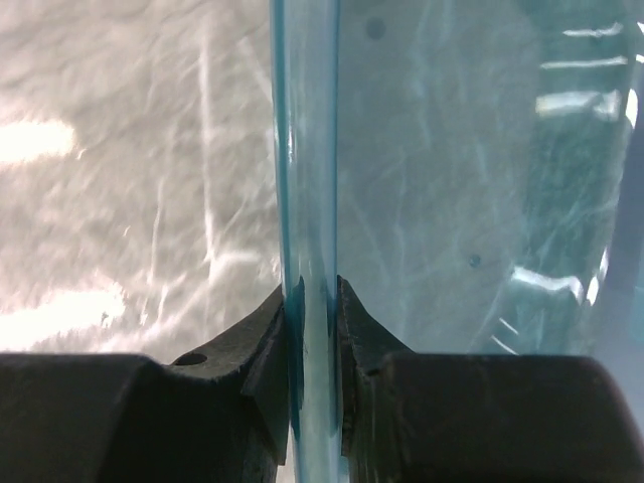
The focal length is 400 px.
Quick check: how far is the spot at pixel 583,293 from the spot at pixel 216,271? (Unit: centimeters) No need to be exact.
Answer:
~25 cm
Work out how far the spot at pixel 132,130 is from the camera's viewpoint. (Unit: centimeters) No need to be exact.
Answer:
~15 cm
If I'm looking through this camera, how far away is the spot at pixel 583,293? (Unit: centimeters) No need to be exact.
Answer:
~27 cm
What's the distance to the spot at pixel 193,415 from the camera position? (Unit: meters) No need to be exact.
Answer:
~0.04 m
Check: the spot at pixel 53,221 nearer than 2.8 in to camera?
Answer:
no
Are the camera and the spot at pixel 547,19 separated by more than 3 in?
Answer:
yes
